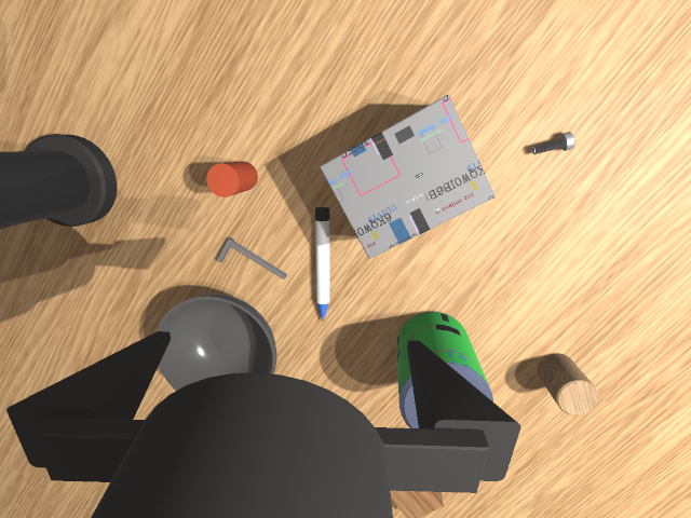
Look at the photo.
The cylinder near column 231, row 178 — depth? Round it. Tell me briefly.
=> Looks like 35 centimetres.
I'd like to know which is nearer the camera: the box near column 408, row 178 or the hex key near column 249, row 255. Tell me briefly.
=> The box is nearer.
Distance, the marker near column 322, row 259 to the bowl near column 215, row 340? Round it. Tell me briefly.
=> They're about 16 centimetres apart.
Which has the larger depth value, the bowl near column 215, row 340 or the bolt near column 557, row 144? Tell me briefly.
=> The bowl, I'd say.
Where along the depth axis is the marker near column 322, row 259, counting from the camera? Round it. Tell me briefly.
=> The depth is 40 centimetres.
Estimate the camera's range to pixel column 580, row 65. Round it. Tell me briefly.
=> I'd estimate 35 centimetres.
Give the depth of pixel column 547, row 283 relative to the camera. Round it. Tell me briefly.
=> It's about 40 centimetres away.
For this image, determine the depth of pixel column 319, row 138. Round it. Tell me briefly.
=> Close to 39 centimetres.
